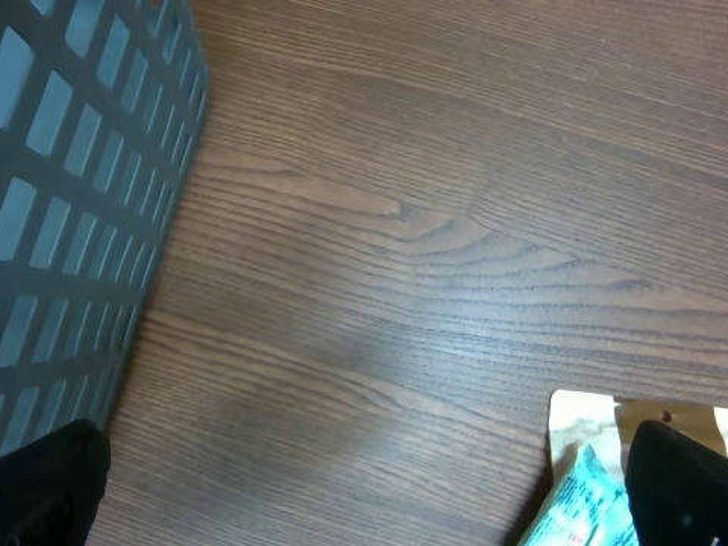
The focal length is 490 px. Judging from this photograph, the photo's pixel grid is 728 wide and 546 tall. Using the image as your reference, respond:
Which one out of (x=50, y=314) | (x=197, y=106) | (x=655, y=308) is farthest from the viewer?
(x=655, y=308)

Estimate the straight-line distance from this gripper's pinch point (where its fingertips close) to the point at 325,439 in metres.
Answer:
0.249

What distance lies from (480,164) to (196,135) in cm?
20.2

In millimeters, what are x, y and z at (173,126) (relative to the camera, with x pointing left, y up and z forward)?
(113, 87, 290)

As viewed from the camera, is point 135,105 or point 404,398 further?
point 404,398

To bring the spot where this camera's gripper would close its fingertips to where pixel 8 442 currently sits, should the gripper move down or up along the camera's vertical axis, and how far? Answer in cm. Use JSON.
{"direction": "down", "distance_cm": 3.6}

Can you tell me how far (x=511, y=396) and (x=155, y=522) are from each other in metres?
0.253

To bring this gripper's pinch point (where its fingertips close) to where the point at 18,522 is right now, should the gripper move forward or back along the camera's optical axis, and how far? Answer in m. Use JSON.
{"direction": "back", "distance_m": 0.025}

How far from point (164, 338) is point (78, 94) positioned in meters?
0.190

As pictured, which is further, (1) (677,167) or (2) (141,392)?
(1) (677,167)

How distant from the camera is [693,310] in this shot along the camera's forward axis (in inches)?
13.89

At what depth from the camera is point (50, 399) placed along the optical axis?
23.0 cm

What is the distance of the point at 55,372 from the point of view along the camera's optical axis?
22.7cm

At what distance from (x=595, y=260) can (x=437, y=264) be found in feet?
0.377

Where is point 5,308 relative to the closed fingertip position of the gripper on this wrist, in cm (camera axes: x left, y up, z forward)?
(12.8, 2.1, 8.1)

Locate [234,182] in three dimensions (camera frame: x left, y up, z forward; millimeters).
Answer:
(93, 64, 351)

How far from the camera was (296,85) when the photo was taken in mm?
362

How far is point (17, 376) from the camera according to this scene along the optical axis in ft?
0.642

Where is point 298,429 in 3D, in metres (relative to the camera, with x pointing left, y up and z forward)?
(0.044, -0.106, 0.331)

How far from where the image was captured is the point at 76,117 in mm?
189

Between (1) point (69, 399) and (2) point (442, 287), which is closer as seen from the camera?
(1) point (69, 399)

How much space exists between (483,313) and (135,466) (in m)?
0.257

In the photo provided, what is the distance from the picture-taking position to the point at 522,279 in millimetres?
350

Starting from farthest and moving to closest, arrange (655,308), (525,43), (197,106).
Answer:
1. (525,43)
2. (655,308)
3. (197,106)

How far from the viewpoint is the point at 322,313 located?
0.341 m

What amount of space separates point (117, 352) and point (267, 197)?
0.141 meters

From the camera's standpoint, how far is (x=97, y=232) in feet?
0.761
